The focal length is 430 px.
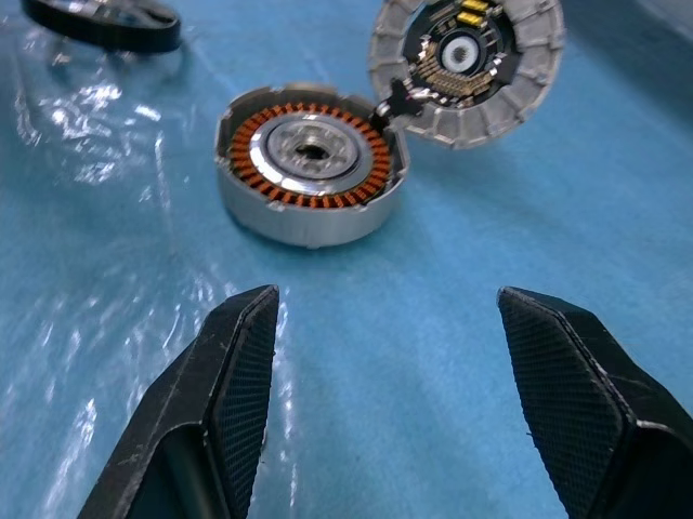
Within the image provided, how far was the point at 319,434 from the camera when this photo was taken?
16.4 cm

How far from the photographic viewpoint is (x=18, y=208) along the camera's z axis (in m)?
0.199

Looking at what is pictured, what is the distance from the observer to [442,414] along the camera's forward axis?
17.6 cm

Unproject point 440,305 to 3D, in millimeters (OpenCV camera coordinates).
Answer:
(47, 21, 206)

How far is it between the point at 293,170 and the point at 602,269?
179 mm

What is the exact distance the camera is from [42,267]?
184mm

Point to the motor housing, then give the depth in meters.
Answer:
[313, 180], 0.194 meters

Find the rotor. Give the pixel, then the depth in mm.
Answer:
(103, 23), 227 mm

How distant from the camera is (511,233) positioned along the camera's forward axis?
0.796ft

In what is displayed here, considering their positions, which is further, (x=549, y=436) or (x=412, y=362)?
(x=412, y=362)

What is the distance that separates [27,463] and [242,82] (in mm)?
237

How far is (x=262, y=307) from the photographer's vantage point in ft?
0.294

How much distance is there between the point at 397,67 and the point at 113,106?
16.7cm

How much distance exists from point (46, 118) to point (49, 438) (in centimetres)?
17.8

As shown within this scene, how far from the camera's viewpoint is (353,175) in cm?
19.9

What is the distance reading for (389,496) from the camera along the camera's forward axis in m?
0.156

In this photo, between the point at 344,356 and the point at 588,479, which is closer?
the point at 588,479

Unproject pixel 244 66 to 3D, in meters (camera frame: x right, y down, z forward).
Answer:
(-0.068, -0.135, 0.293)

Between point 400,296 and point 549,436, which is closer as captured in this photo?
point 549,436
